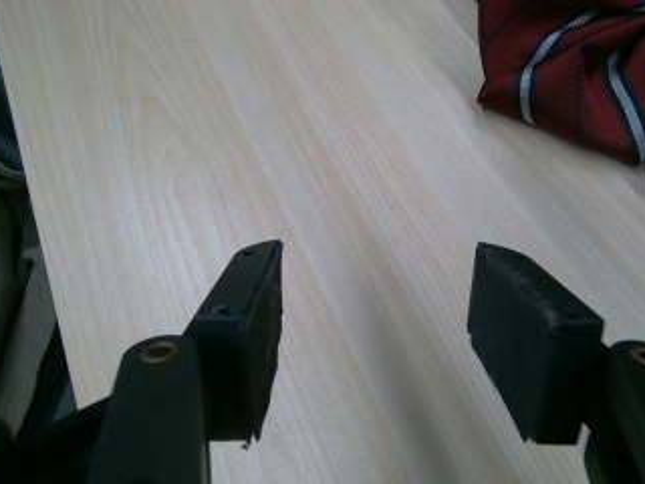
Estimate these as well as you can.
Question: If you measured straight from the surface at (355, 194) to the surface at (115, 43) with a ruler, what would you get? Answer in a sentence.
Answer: The Euclidean distance from the surface at (355, 194) to the surface at (115, 43) measures 0.160 metres.

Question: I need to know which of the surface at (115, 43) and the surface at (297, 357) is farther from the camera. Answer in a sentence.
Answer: Between the surface at (297, 357) and the surface at (115, 43), the one that lies farther from the camera is the surface at (115, 43).

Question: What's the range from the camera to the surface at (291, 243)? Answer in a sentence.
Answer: Judging by eye, the surface at (291, 243) is 0.180 metres from the camera.

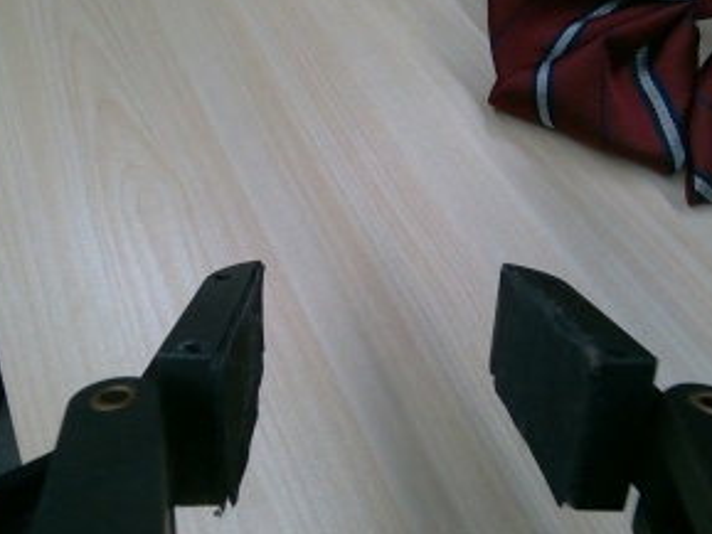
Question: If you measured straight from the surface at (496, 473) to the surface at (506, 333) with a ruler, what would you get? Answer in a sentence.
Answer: The Euclidean distance from the surface at (496, 473) to the surface at (506, 333) measures 0.076 metres.

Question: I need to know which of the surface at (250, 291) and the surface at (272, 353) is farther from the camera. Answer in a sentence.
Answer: Between the surface at (272, 353) and the surface at (250, 291), the one that lies farther from the camera is the surface at (272, 353).

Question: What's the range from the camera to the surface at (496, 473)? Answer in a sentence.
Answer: Judging by eye, the surface at (496, 473) is 0.157 metres from the camera.

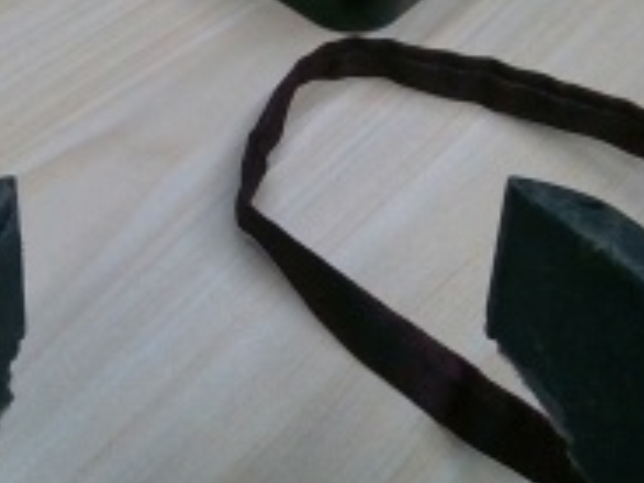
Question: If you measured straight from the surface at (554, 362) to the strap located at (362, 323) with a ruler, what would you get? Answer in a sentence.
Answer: The Euclidean distance from the surface at (554, 362) to the strap located at (362, 323) measures 0.087 metres.

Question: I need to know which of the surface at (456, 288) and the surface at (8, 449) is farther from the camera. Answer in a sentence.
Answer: Between the surface at (8, 449) and the surface at (456, 288), the one that lies farther from the camera is the surface at (456, 288).

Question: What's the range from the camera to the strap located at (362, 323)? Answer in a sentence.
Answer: Judging by eye, the strap located at (362, 323) is 0.179 metres from the camera.

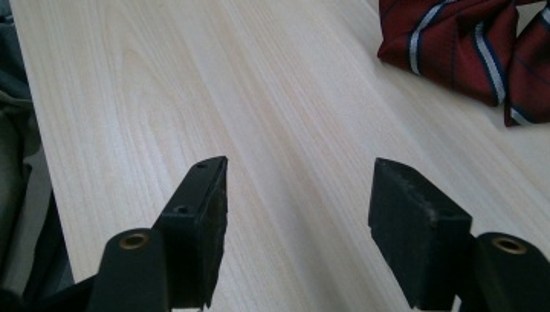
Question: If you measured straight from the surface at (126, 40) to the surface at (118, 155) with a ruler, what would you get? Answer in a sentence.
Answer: The Euclidean distance from the surface at (126, 40) to the surface at (118, 155) measures 0.080 metres.

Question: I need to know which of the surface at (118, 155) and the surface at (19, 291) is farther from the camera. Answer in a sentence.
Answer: Between the surface at (19, 291) and the surface at (118, 155), the one that lies farther from the camera is the surface at (19, 291).

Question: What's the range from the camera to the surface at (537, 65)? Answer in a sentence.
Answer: Judging by eye, the surface at (537, 65) is 0.158 metres from the camera.

